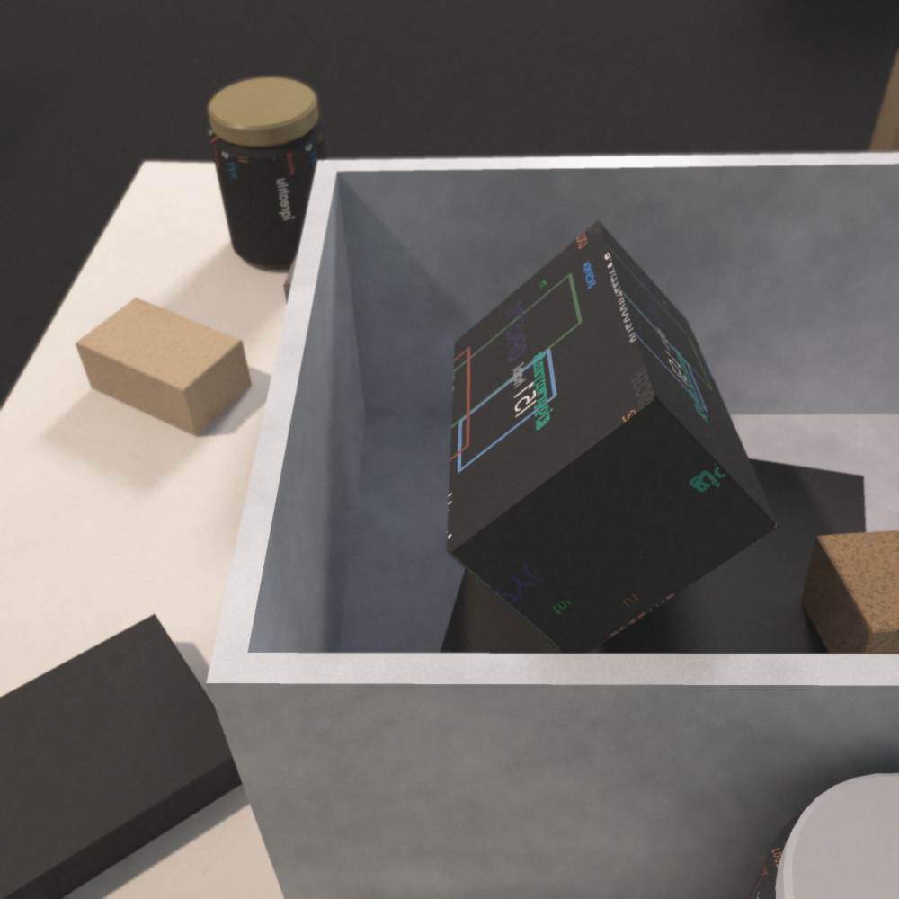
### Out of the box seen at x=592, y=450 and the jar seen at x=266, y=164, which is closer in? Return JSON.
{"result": "box"}

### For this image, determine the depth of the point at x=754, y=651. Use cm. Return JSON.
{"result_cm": 41.6}

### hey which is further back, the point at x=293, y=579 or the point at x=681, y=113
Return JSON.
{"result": "point at x=681, y=113"}

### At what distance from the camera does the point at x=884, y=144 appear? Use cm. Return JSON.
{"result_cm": 201.0}

